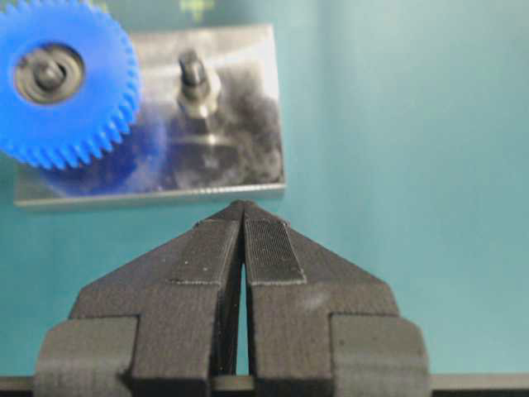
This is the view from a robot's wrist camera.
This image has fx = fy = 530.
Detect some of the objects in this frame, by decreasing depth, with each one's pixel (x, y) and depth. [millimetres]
metal plate: [168, 155], 298 mm
blue plastic gear: [60, 135], 247 mm

